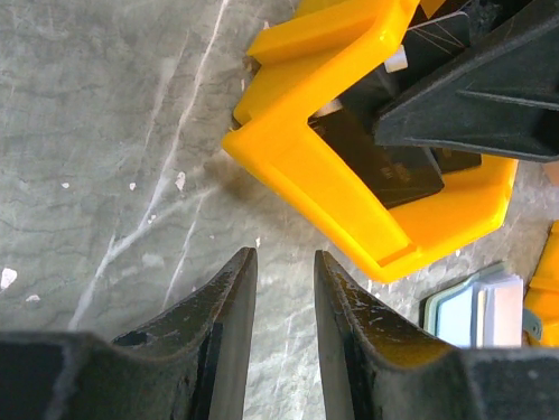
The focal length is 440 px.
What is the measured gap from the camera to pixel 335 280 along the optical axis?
0.387ft

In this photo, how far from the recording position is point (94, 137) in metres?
0.15

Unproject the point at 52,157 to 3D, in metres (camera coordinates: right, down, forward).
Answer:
(-0.074, -0.017, 0.143)

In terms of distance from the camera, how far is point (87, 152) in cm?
15.0

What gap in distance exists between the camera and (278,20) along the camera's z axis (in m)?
0.20

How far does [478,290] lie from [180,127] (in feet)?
0.94

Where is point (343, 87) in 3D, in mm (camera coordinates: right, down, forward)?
(21, -40, 142)

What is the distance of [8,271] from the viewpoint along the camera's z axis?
0.448 ft

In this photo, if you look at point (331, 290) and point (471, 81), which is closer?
point (331, 290)

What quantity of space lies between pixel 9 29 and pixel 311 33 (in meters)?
0.10

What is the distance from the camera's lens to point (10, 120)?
5.29 inches

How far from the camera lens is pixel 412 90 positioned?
165mm

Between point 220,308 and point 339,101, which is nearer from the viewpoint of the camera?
point 220,308

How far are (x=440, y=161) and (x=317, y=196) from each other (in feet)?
0.25

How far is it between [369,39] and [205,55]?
75 mm

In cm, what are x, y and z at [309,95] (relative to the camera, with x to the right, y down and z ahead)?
(1.0, -3.7, 14.3)

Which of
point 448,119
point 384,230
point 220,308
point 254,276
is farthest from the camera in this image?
point 384,230

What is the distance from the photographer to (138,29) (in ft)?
0.52

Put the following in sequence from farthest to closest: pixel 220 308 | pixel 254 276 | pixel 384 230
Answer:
pixel 384 230, pixel 254 276, pixel 220 308

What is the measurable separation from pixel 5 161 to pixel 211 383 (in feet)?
0.33

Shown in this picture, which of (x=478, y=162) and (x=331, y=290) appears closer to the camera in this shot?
(x=331, y=290)

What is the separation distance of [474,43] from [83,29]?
0.490ft

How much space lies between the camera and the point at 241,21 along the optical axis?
190mm
